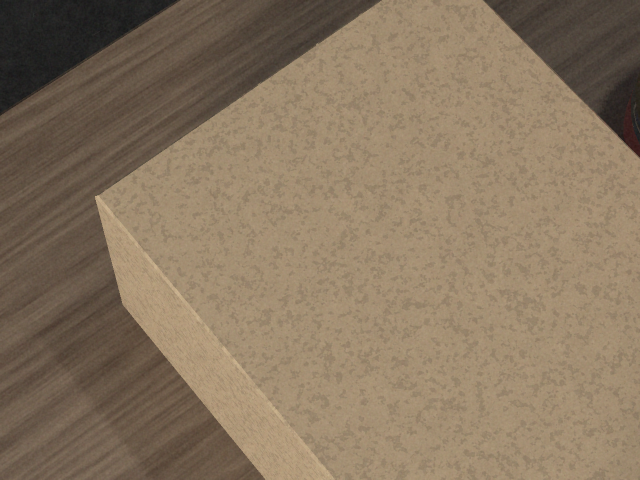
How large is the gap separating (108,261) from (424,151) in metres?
0.133

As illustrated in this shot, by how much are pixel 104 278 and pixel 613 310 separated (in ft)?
0.602

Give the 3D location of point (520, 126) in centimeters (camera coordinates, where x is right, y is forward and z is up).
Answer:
(6.0, 50.3, 3.4)

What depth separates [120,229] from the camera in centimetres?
49.1

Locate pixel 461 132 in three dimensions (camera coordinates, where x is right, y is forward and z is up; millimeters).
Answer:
(42, 502, 32)

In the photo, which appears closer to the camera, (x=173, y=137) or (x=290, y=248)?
(x=290, y=248)

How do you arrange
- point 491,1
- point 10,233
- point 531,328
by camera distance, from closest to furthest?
point 531,328
point 10,233
point 491,1

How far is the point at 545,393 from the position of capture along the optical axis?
0.468 metres

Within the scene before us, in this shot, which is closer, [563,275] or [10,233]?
[563,275]

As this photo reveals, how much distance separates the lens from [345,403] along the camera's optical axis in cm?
46.6

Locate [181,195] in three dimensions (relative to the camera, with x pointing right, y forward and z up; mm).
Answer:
(-41, 493, 13)

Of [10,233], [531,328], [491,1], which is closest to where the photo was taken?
[531,328]

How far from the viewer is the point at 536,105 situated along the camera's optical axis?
1.661 ft

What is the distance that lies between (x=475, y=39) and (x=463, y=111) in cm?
2.6

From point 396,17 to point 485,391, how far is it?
0.406 ft

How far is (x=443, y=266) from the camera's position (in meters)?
0.484

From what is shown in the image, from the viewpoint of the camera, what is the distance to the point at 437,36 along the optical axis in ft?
1.693

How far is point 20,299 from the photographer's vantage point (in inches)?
22.44

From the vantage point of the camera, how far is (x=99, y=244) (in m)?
0.579

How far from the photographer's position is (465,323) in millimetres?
477

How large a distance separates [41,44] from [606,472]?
48.3 centimetres

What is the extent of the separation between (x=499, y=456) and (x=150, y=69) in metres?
0.220
